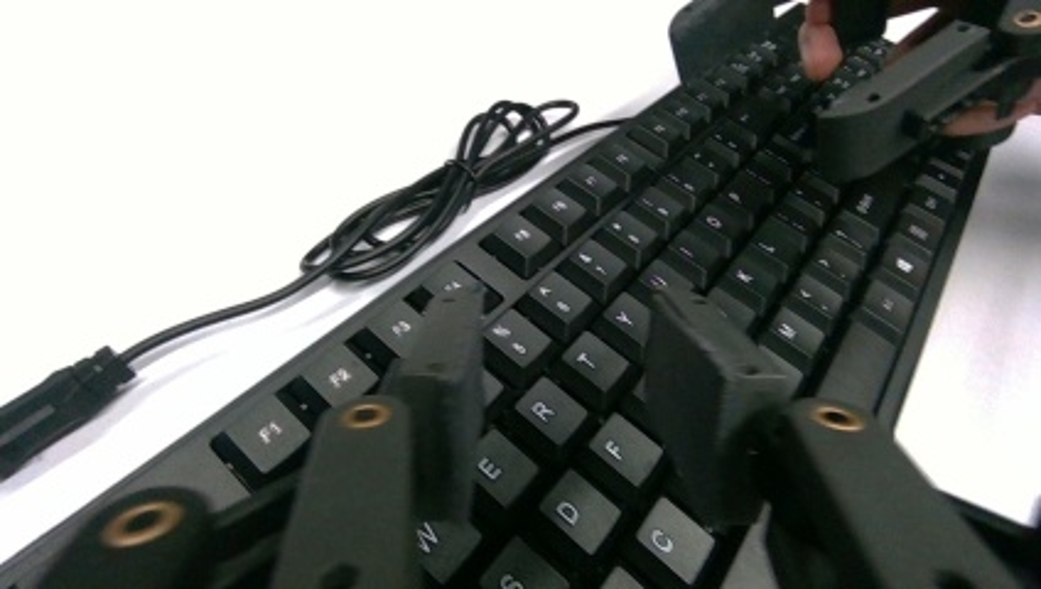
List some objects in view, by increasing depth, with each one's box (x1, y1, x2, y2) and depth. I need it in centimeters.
- black computer keyboard: [0, 12, 982, 589], 19.6 cm
- coiled black cable: [120, 101, 624, 363], 21.3 cm

